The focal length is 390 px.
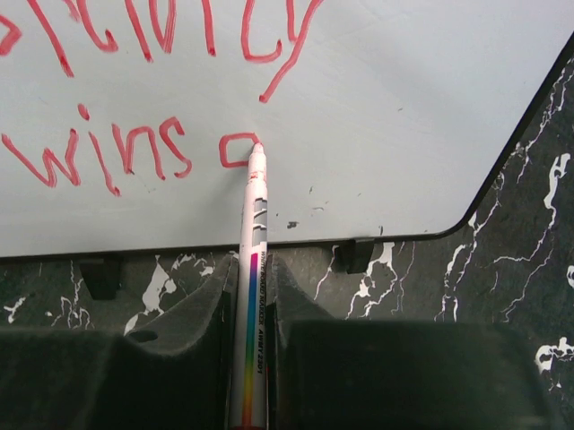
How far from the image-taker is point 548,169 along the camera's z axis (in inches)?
12.71

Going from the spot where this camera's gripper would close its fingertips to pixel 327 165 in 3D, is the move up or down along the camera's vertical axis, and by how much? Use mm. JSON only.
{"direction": "up", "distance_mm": 44}

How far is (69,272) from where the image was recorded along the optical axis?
23.5 cm

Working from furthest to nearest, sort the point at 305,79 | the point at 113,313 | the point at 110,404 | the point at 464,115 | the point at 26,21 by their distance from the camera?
the point at 113,313 > the point at 464,115 > the point at 305,79 > the point at 26,21 > the point at 110,404

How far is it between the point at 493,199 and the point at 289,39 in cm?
23.1

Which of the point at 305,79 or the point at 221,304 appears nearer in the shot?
the point at 221,304

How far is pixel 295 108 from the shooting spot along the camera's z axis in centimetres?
17.3

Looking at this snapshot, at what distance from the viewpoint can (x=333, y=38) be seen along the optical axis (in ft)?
0.503

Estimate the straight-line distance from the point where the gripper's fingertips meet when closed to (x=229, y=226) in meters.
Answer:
0.073

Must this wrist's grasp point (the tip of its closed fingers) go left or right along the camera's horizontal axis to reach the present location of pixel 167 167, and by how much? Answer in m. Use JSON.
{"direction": "left", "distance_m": 0.044}

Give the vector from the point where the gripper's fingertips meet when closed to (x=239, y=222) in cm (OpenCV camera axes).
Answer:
(-1.4, -1.5, 6.8)

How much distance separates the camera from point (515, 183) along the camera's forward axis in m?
0.314

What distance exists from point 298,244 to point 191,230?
2.60 inches

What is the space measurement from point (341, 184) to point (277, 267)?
0.309 feet

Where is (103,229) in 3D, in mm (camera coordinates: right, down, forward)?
(-98, 8, 204)

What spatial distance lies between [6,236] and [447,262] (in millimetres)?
282

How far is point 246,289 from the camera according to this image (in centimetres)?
12.5

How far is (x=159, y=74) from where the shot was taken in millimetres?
152

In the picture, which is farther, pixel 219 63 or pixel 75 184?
pixel 75 184

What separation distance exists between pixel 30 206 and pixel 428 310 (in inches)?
10.18

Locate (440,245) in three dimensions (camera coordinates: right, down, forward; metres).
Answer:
(0.114, 0.022, 0.293)

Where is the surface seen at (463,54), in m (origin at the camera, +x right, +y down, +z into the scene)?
(0.075, -0.068, 0.167)

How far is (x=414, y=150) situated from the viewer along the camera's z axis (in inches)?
7.89

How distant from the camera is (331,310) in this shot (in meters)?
0.268

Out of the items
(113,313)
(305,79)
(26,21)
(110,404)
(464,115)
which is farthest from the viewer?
(113,313)

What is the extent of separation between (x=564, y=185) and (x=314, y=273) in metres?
0.225

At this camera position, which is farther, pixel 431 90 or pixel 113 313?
pixel 113 313
